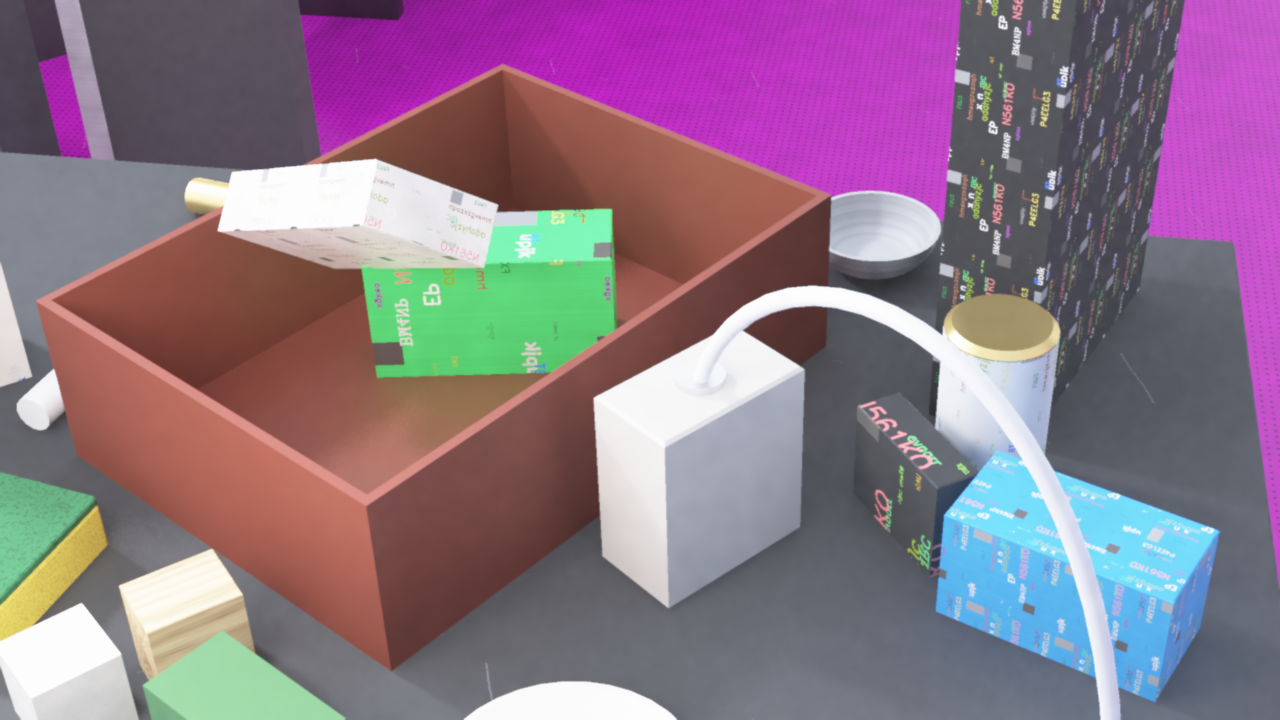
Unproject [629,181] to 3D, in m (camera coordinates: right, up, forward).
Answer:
(-0.007, 0.127, 1.303)

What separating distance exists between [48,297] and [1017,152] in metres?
0.58

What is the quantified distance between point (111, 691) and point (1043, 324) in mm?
555

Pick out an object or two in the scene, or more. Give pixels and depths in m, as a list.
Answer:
- box (1035,585): 0.986 m

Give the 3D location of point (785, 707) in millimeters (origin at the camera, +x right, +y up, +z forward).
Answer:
(78, -187, 986)

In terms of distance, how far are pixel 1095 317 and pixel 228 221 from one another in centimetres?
56.8

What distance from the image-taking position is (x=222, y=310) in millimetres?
1221

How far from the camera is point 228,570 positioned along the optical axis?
108.7 centimetres

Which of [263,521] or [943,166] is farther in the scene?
[943,166]

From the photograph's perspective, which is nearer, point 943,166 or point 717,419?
point 717,419

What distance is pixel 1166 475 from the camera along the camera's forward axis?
3.717 feet

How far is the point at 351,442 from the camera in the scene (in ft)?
3.87

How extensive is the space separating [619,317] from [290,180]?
0.28 metres

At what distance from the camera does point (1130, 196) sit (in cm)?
120.0

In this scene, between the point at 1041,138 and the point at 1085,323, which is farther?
the point at 1085,323

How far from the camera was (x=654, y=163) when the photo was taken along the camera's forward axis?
1276 mm

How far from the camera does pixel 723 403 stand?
1006mm

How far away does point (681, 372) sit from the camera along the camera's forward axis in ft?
3.35
